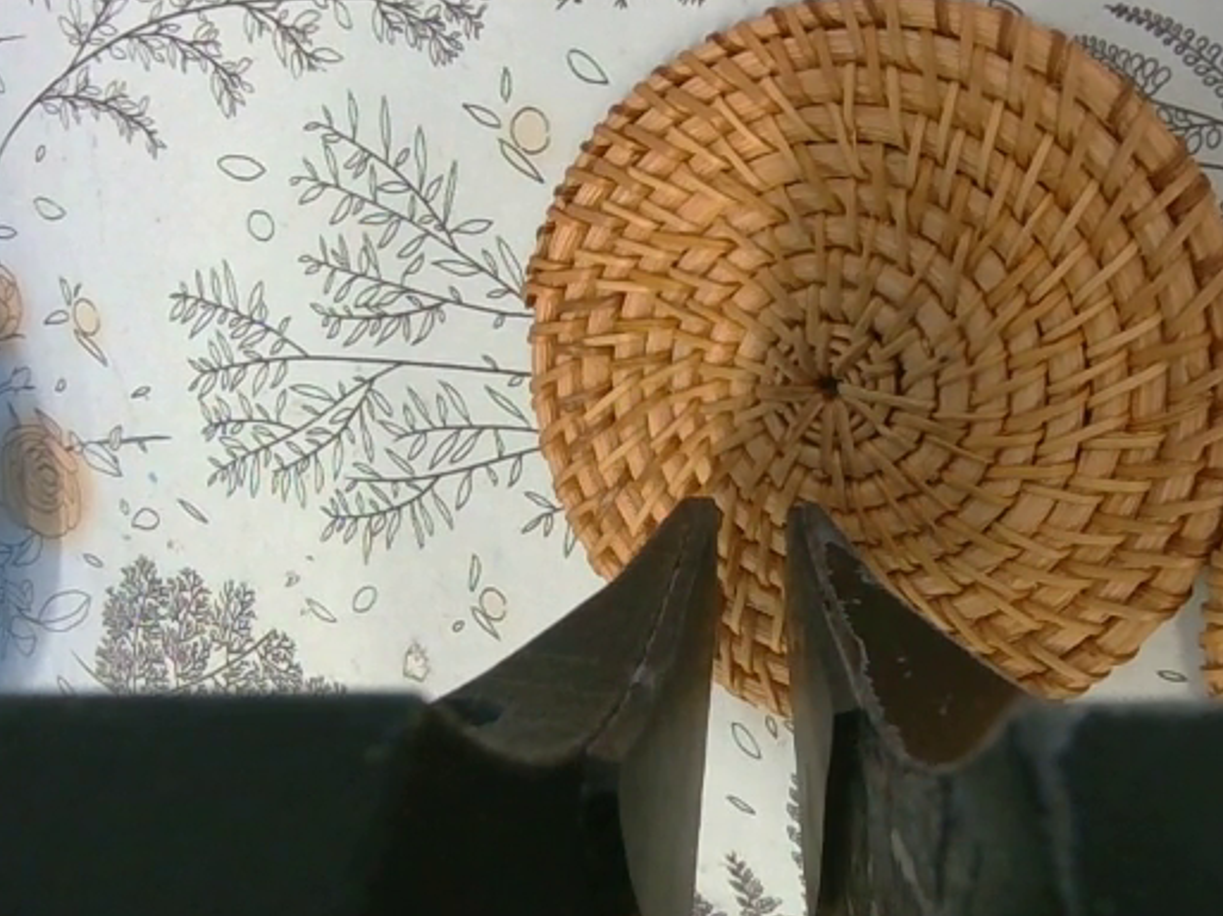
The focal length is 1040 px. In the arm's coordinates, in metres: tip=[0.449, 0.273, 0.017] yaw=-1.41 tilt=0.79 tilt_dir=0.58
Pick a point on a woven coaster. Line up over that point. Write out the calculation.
Woven coaster: pixel (890, 301)
Going straight down, the gripper lands at: (763, 514)
Gap right in the picture ≈ 0.019 m
Gap up in the picture ≈ 0.032 m
Picture right, in the arm's axes = (cos(yaw), sin(yaw)) = (cos(-1.41), sin(-1.41)) = (0.160, -0.987)
Picture up, in the arm's axes = (-sin(yaw), cos(yaw)) = (0.987, 0.160)
Move = gap right * picture right + gap up * picture up = 0.019 * (0.160, -0.987) + 0.032 * (0.987, 0.160) = (0.035, -0.014) m
New position = tip + move = (0.449, 0.273) + (0.035, -0.014) = (0.484, 0.259) m
Distance to move = sqrt(0.035^2 + (-0.014)^2) = 0.038 m
Lined up already (within 0.02 m)? 0.038 >= 0.02, so no
